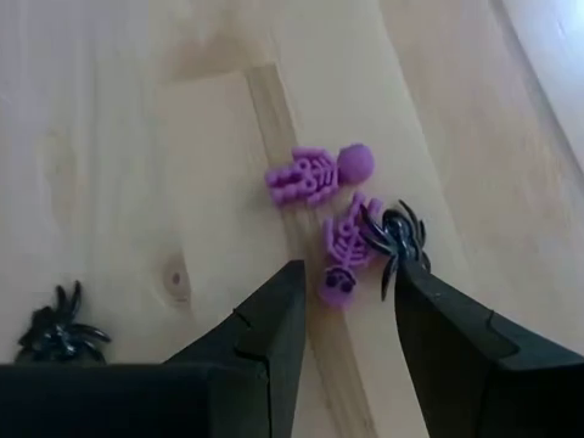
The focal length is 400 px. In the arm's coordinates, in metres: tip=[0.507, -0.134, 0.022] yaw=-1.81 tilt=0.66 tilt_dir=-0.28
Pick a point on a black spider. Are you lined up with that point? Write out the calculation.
Black spider: pixel (399, 237)
Going straight down, the gripper lands at: (356, 286)
Error right in the picture ≈ 0.013 m
Error up in the picture ≈ 0.014 m
Picture right, in the arm's axes = (cos(yaw), sin(yaw)) = (cos(-1.81), sin(-1.81)) = (-0.237, -0.972)
Picture up, in the arm's axes = (-sin(yaw), cos(yaw)) = (0.972, -0.237)
Move = error right · picture right + error up · picture up = 0.013 · (-0.237, -0.972) + 0.014 · (0.972, -0.237) = (0.011, -0.016) m
Target = tip + move = (0.507, -0.134) + (0.011, -0.016) = (0.518, -0.150) m
Length of the move = √(0.011² + (-0.016)²) = 0.019 m
Lined up (within 0.02 m)? 0.019 < 0.02, so yes
